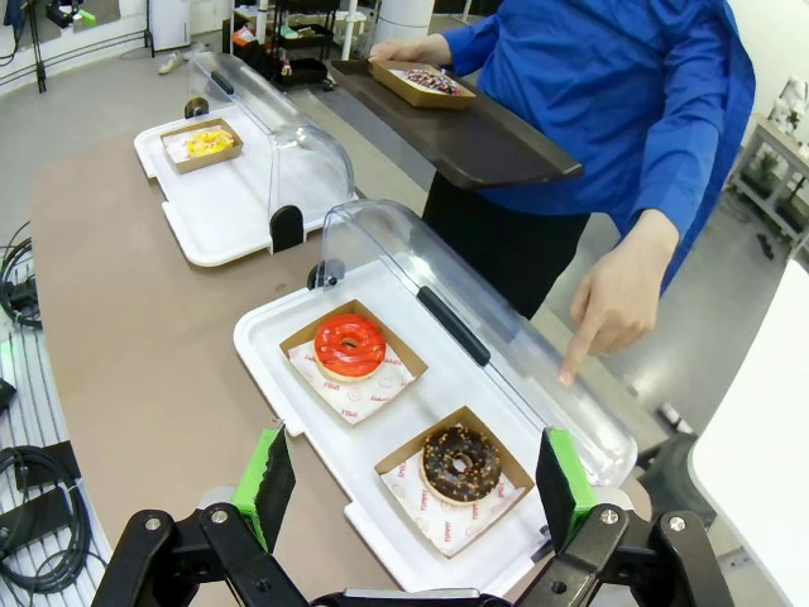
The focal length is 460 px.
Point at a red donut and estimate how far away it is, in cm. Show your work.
Location: (349, 347)
Opposite edges: (314, 346), (386, 346)
Size in pixels = 386 − 314 = 72 px
Real size ≈ 9.0 cm
Distance from the camera = focal length × real size / size in pixels = 460 × 9.0 / 72 = 57.5 cm
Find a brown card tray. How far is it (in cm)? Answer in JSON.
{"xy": [389, 474], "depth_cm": 49.4}
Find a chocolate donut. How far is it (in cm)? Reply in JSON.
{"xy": [459, 462], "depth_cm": 49.7}
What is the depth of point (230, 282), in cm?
63.7
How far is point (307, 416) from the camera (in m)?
0.523
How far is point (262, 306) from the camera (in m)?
0.588
